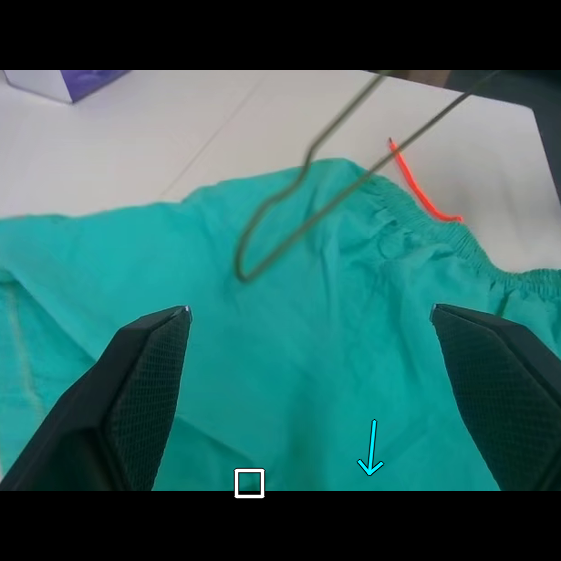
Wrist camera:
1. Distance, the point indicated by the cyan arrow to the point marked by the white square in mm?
Somewhere around 62 millimeters.
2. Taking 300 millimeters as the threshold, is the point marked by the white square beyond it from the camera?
No.
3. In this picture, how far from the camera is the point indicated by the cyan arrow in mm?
Approximately 181 millimeters.
